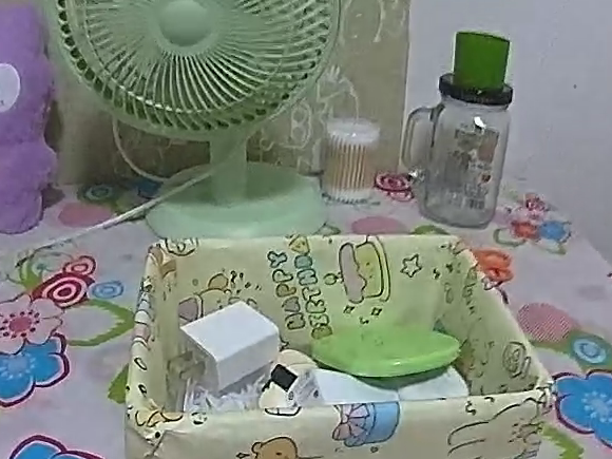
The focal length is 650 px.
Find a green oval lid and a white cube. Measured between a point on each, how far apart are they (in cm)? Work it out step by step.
Green oval lid: pixel (384, 357), depth ≈ 33.8 cm
White cube: pixel (228, 345), depth ≈ 36.3 cm
Offset across the image ≈ 8.3 cm
Depth offset = 36.3 − 33.8 = 2.5 cm
Total distance = √(offset across the image² + depth offset²) = √(8.3² + 2.5²) = 8.7 cm
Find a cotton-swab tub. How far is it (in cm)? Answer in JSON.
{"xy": [351, 158], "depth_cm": 63.4}
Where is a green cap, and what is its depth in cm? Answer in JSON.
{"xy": [480, 60], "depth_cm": 52.5}
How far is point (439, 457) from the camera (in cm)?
28.0
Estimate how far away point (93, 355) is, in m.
0.457
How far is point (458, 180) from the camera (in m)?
0.583
